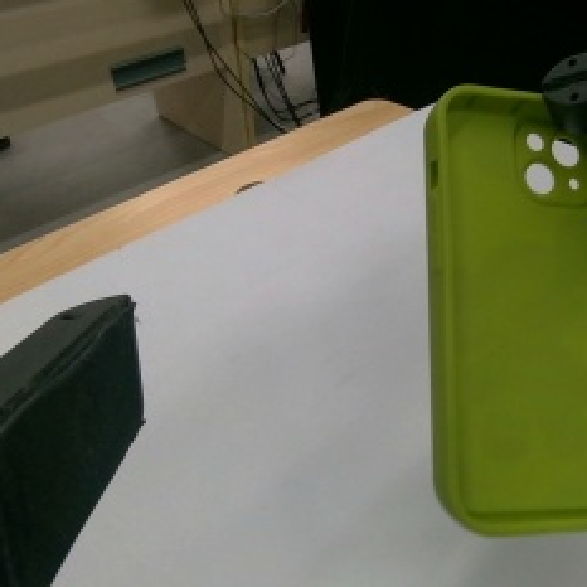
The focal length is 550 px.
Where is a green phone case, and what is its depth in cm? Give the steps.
Position in the image: (545, 457)
Edges: (532, 94), (545, 530)
Span in pixels = √((545 - 532)² + (530 - 94)²) = 436 px
Actual span ≈ 15.4 cm
Depth = focal length × actual span / span in pixels = 550 × 15.4 / 436 = 19.4 cm
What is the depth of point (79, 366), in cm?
7.5
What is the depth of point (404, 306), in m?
0.369
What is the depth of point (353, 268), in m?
0.402
